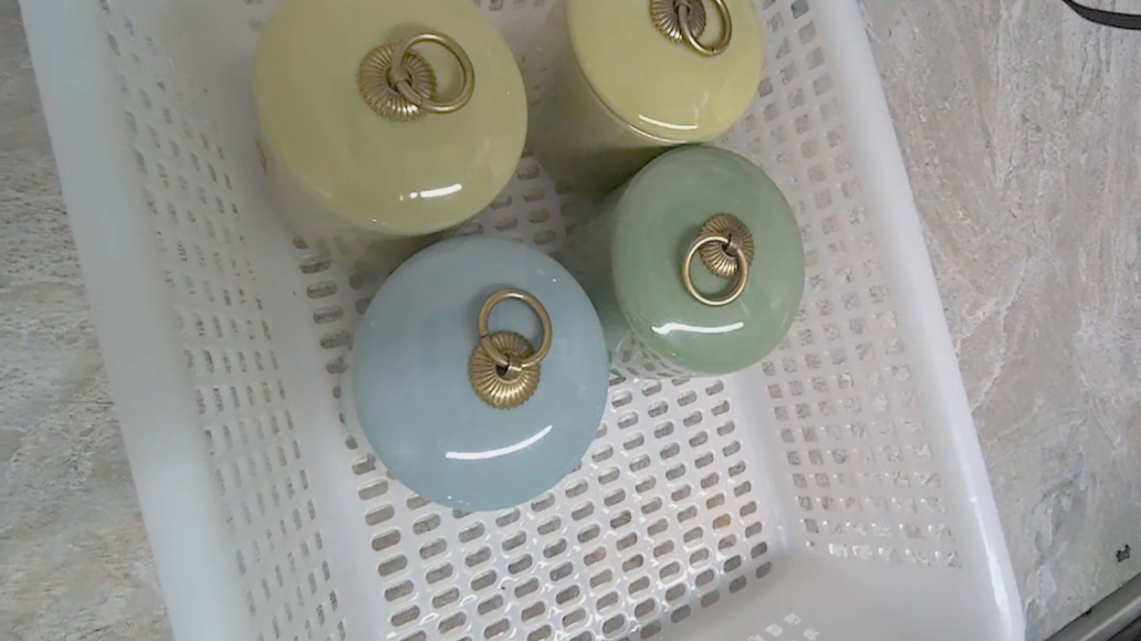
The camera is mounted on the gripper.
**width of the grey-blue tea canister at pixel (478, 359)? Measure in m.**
0.078

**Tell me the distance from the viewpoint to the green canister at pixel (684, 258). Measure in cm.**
25.7

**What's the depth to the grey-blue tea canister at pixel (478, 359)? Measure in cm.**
21.7

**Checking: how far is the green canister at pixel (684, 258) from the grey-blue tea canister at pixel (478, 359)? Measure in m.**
0.078

